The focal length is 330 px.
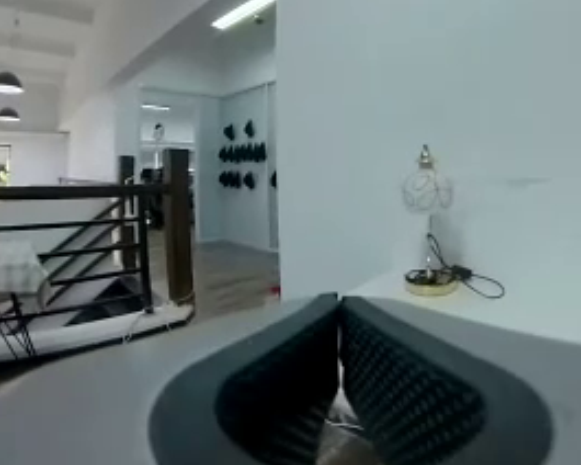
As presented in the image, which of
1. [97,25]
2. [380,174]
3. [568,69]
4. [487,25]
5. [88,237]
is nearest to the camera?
[568,69]

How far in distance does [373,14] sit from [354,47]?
14.6 centimetres

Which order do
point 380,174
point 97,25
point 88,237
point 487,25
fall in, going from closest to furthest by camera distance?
point 487,25 < point 380,174 < point 88,237 < point 97,25

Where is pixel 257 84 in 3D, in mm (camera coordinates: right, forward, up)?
(-522, 4462, 2103)

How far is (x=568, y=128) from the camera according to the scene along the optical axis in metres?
0.654

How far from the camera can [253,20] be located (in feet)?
13.247

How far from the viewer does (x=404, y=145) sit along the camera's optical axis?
3.339 ft

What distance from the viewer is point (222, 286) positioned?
3.467 meters

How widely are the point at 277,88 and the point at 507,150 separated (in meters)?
1.017

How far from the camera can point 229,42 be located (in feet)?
15.503

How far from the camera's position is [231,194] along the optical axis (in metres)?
5.374

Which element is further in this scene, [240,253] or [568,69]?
[240,253]

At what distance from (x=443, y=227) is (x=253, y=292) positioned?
2.513m

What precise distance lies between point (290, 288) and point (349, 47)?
1.062 m

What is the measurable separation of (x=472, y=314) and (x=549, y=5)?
2.823 feet

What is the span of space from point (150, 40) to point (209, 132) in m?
2.841

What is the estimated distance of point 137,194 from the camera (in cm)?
226.1

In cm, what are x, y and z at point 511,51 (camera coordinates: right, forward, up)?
(62.3, 70.1, 47.8)

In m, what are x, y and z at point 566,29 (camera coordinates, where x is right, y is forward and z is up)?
(0.735, 0.578, 0.494)

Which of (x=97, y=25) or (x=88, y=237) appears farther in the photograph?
(x=97, y=25)

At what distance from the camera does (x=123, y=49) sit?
9.758ft

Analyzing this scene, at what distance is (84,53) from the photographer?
4761 mm

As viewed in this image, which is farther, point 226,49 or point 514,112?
point 226,49
